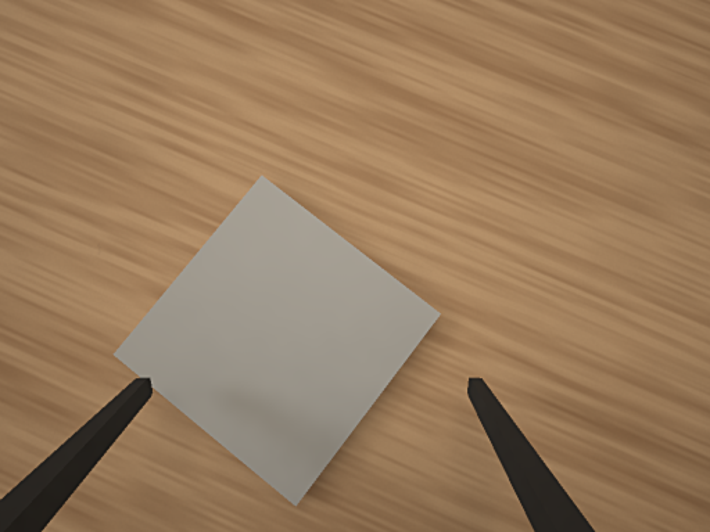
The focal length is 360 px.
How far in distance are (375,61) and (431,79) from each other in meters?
0.02

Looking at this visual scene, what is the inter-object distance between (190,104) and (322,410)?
0.12 metres

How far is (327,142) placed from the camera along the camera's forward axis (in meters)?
0.13

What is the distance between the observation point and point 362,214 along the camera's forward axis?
125mm

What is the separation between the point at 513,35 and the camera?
0.13 m

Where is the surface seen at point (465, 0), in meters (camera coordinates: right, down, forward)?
(0.041, -0.099, 0.133)

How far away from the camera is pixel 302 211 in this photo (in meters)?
0.12

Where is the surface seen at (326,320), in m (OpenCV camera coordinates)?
(-0.009, 0.018, 0.116)

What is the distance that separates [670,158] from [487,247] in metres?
0.07

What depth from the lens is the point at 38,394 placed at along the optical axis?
120mm

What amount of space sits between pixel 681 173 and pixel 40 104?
23.1 centimetres

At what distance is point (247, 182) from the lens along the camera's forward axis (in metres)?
0.13

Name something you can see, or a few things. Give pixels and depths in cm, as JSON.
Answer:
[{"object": "tile", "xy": [278, 338], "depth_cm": 11.6}]

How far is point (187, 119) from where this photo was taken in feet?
0.42

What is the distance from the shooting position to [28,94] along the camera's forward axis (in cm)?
12.9
